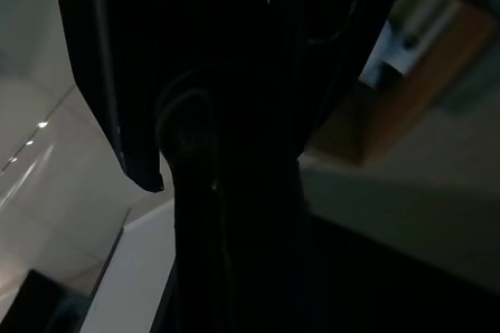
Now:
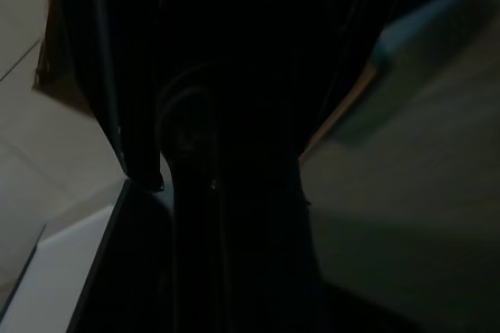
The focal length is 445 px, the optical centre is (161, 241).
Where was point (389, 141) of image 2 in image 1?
out of view
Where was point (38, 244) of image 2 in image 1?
[124, 226]
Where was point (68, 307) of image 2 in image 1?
[158, 287]
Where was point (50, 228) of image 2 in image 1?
[136, 211]
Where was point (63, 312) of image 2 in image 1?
[152, 291]
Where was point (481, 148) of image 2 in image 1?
out of view
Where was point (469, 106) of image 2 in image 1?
out of view
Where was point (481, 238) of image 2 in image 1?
out of view
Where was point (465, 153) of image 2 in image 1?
out of view
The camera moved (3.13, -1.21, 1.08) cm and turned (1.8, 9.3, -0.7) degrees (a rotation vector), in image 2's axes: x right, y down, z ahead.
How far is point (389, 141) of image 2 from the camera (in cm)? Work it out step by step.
In image 1: out of view, so can't triangulate
Estimated depth ~ 90.1 cm
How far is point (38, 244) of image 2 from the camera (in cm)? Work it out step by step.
In image 1: (124, 226)
Lens distortion: small
Without the rotation = (124, 226) rotated by (-1.8, -9.3, 0.7) degrees = (50, 239)
Parallax in x = 50 - 38 = 12 px
Pixels from centre = 50 - 161 = -111 px
Depth = (focal length * move right - pixels from centre * move ahead) / parallax = (445 * 3.13 - (-111) * 1.08) / 12 = (1392.85 - (-119.88)) / 12 = 1512.73 / 12 = 126.1 cm
